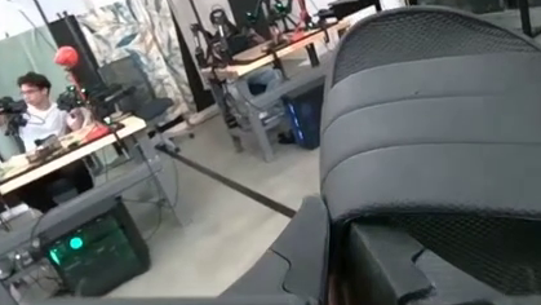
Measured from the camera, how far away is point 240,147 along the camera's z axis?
13.136ft

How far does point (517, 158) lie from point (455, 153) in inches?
0.62

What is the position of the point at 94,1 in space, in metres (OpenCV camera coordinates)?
(-1.970, -1.698, 4.803)

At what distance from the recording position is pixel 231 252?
253.1 centimetres

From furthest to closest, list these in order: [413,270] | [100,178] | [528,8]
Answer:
[528,8]
[100,178]
[413,270]

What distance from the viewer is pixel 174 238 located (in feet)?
9.566

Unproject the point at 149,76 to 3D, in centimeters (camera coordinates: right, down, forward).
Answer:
(-143.5, -90.1, 507.0)

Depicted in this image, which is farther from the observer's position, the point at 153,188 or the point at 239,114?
the point at 239,114

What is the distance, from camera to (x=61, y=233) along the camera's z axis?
2.472 metres

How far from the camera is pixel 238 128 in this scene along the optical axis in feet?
12.481

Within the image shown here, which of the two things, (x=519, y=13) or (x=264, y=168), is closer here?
(x=264, y=168)

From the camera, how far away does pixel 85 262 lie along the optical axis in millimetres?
2520

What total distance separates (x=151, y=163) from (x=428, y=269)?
2.911 m

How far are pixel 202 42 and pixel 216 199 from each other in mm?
1453

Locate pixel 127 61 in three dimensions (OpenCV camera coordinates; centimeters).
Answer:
(-159.6, -102.2, 477.7)

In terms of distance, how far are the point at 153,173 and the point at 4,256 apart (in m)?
0.941

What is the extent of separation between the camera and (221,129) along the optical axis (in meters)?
4.801

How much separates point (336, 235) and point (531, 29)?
484.4 cm

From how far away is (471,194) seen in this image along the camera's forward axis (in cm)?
9.8

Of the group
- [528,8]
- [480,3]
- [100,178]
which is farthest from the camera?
[480,3]

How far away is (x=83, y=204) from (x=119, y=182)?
254 millimetres

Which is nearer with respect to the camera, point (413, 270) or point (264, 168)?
point (413, 270)

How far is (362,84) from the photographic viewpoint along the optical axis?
130 millimetres
